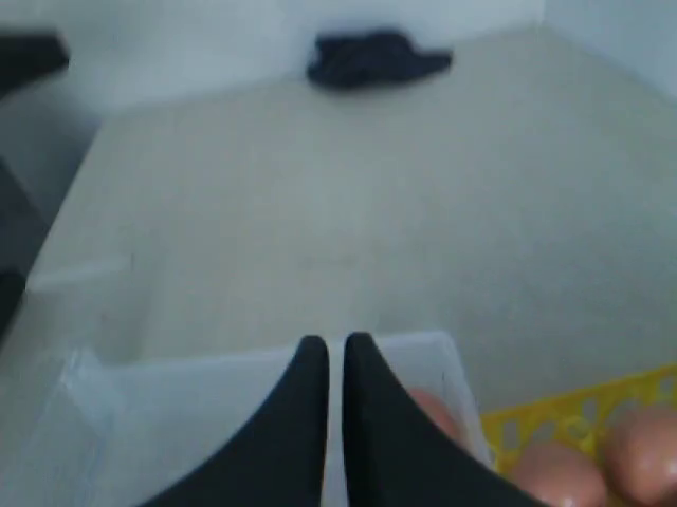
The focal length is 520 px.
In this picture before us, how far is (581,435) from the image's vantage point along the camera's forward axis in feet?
0.870

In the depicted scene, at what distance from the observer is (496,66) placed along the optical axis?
72.9cm

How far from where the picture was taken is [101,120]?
811 mm

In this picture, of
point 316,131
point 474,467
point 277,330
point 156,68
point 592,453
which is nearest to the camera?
point 474,467

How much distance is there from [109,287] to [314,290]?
19.0 cm

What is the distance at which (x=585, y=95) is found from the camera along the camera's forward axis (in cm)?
62.5

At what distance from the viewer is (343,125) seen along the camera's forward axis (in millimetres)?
656

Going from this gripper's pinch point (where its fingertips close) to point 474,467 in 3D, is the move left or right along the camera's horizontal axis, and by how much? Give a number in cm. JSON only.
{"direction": "right", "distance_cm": 1.9}

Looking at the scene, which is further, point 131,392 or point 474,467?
point 131,392

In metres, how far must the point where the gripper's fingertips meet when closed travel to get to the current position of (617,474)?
0.196

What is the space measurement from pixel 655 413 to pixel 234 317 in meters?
0.290

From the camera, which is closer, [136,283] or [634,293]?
[634,293]

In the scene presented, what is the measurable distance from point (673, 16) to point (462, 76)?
0.803 ft

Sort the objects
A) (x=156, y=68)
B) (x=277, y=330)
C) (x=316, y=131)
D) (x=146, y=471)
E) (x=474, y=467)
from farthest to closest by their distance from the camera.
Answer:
(x=156, y=68)
(x=316, y=131)
(x=277, y=330)
(x=146, y=471)
(x=474, y=467)

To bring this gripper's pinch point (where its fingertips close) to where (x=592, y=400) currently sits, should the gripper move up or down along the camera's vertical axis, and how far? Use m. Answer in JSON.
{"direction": "down", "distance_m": 0.062}

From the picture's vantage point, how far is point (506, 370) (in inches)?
13.64

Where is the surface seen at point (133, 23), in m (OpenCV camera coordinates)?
(-0.281, -0.288, 0.728)

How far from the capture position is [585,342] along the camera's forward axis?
355 millimetres

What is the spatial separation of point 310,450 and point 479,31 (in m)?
0.863

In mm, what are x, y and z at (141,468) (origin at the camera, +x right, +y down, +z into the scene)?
(-122, 148, 329)

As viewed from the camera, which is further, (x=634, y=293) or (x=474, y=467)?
(x=634, y=293)

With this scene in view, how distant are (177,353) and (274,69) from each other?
0.535 meters

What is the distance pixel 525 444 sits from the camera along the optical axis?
266 millimetres

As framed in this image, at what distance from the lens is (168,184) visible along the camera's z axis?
60.2 centimetres

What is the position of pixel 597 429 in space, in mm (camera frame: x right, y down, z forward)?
(129, 99, 262)

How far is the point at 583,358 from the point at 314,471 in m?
0.326

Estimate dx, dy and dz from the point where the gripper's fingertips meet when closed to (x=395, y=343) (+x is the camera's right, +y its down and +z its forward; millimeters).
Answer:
(35, 34, 187)
